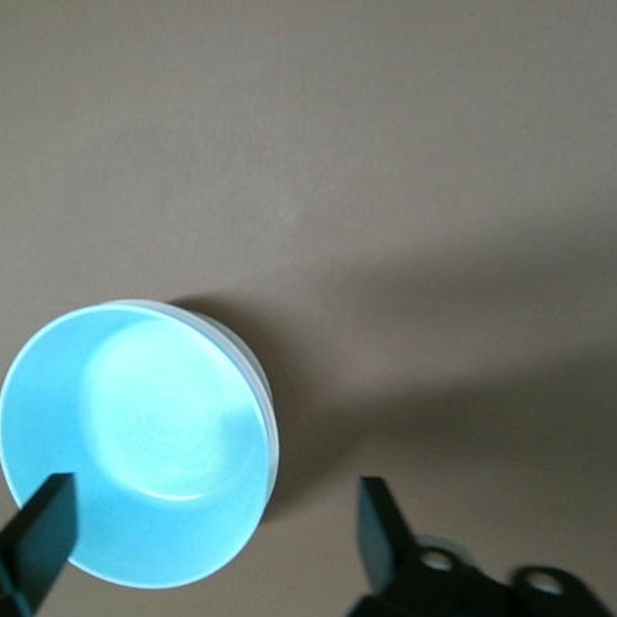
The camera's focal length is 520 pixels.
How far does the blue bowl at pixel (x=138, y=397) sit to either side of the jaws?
4.7 centimetres to the left
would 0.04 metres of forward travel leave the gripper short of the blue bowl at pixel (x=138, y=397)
Yes
